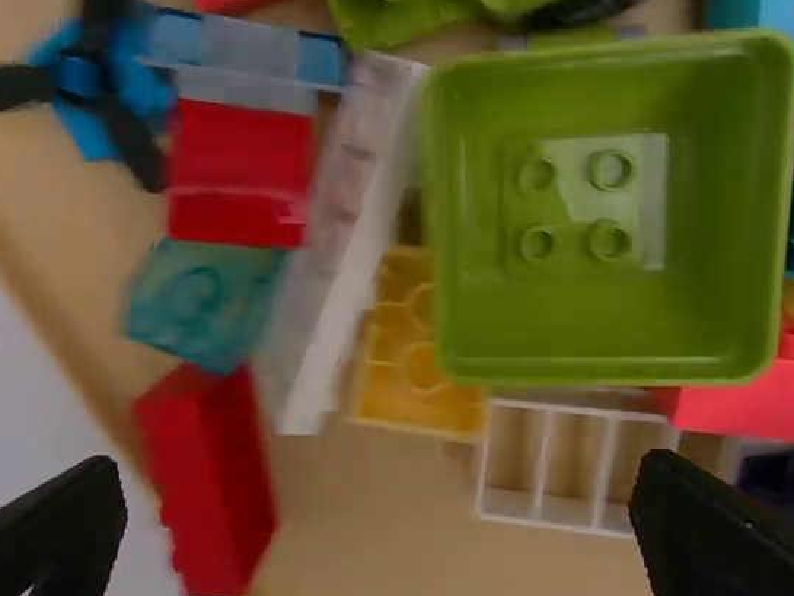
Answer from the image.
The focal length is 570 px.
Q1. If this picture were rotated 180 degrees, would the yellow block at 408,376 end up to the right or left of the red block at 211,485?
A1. Left.

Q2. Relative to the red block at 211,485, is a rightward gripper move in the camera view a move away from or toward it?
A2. Away from.

